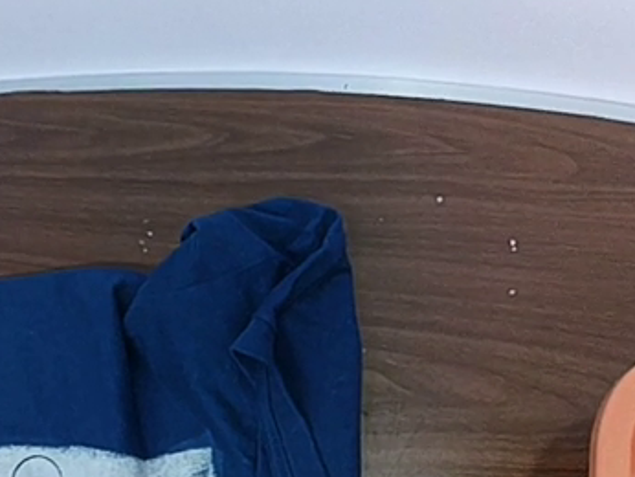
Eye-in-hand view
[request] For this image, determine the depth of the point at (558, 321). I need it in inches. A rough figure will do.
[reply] 15
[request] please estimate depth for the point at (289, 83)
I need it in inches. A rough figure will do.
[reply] 19
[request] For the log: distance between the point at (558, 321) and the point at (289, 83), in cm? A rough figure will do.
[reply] 28
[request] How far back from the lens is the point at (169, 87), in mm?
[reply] 497
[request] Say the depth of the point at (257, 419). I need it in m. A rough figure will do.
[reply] 0.33
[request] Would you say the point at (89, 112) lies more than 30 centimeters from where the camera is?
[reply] Yes
